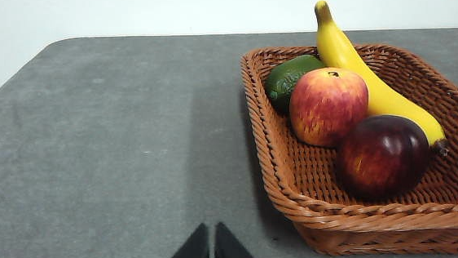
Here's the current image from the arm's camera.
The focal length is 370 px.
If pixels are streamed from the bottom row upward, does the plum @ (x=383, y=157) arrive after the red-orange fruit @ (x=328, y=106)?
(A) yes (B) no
(B)
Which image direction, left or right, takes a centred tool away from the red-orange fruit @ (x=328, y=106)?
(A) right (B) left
(B)
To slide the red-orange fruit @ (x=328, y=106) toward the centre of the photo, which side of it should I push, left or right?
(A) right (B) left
(A)
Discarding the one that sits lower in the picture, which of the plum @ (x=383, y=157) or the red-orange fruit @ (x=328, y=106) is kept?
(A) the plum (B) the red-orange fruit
(B)
